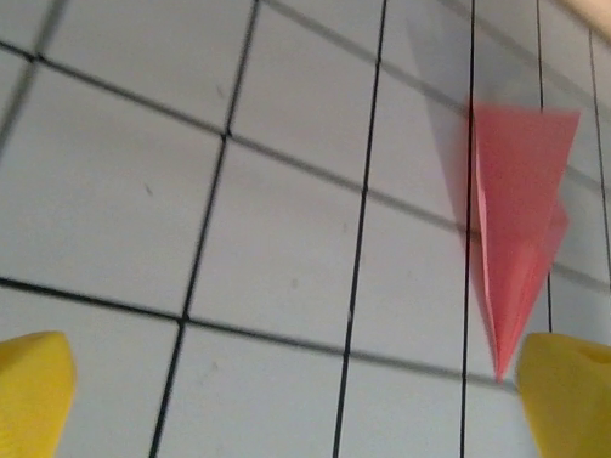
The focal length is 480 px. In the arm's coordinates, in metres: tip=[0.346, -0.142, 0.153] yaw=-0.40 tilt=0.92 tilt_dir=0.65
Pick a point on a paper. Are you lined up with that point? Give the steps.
Paper: pixel (522, 145)
Spot straight below the gripper: (110, 341)
Error right in the picture ≈ 0.281 m
Error up in the picture ≈ 0.140 m
Picture right, in the arm's axes = (cos(yaw), sin(yaw)) = (cos(-0.40), sin(-0.40)) = (0.921, -0.389)
Picture up, in the arm's axes = (-sin(yaw), cos(yaw)) = (0.389, 0.921)
Move = error right * picture right + error up * picture up = 0.281 * (0.921, -0.389) + 0.140 * (0.389, 0.921) = (0.313, 0.020) m
Goal = tip + move = (0.346, -0.142) + (0.313, 0.020) = (0.659, -0.122) m
Distance to move = sqrt(0.313^2 + 0.020^2) = 0.314 m
Lined up (within 0.02 m)? 0.314 >= 0.02, so no
